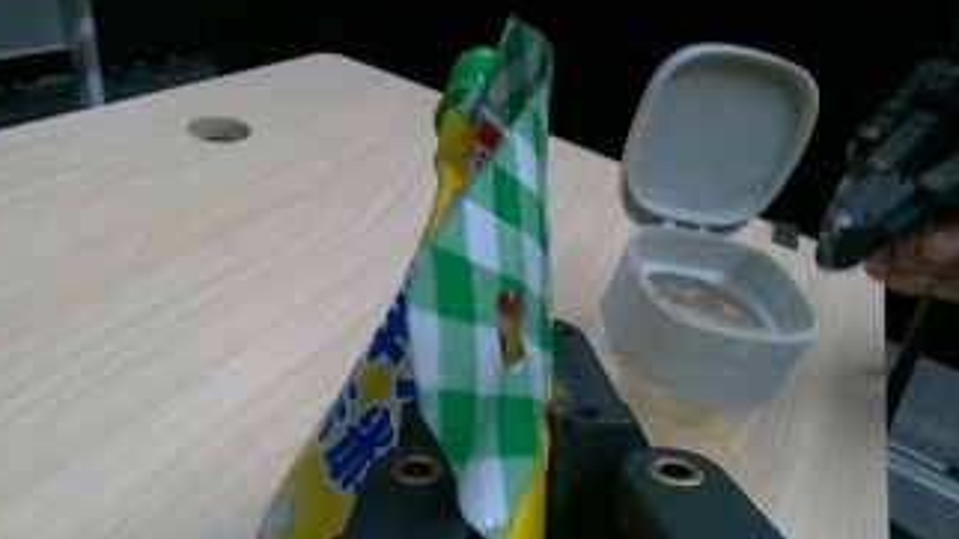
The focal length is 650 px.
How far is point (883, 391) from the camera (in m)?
0.409
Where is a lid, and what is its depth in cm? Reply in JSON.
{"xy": [728, 108], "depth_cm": 27.5}
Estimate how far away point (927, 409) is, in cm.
144.9
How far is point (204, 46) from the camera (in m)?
2.533
